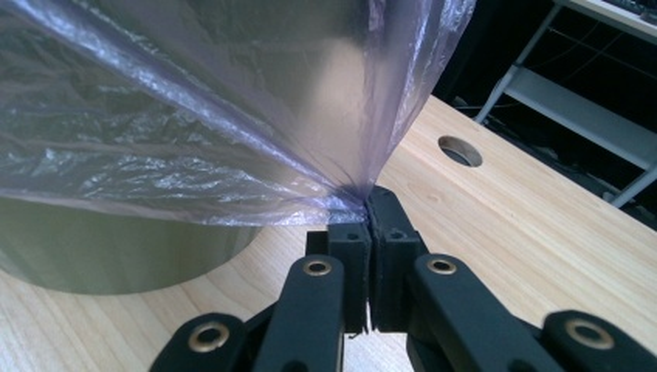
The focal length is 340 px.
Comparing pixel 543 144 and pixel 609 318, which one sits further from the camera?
pixel 543 144

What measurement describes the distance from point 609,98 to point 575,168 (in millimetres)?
395

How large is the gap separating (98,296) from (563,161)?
2.182 metres

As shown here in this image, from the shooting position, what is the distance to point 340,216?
94 millimetres

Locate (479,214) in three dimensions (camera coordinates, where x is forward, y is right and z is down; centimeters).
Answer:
(28.1, 12.7, 2.4)

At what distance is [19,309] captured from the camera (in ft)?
0.470

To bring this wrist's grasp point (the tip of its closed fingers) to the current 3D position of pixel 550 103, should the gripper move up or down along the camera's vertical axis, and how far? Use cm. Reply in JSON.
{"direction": "up", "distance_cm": 40.6}

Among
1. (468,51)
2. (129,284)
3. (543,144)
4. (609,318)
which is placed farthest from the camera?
(543,144)

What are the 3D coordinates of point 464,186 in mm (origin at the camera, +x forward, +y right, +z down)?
(303, 123, 1)

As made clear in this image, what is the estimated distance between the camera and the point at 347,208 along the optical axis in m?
0.099

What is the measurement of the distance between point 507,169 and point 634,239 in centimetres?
13.1

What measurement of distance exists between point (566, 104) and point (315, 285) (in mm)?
1938

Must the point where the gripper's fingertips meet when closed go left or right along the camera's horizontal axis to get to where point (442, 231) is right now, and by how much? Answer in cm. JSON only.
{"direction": "right", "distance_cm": 7.7}

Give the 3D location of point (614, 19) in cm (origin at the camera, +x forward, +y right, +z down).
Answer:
(111.0, 94.9, -55.2)

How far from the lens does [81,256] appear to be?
132 mm

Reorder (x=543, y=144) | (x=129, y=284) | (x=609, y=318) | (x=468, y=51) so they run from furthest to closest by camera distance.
1. (x=543, y=144)
2. (x=468, y=51)
3. (x=609, y=318)
4. (x=129, y=284)

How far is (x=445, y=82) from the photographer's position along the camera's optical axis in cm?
164.7

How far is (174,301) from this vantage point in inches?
6.43

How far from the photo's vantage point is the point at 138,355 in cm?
14.3

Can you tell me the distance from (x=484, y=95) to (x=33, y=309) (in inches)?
79.97

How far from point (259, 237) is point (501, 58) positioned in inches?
73.58

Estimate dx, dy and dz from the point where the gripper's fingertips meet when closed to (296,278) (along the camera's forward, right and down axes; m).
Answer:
(-0.046, -0.015, 0.012)

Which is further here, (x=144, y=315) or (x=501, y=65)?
(x=501, y=65)

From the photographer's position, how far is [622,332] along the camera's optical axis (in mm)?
52

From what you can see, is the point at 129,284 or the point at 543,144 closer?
the point at 129,284

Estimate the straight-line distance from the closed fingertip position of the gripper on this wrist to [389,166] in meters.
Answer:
0.188

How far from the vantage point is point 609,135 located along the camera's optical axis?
1522 millimetres
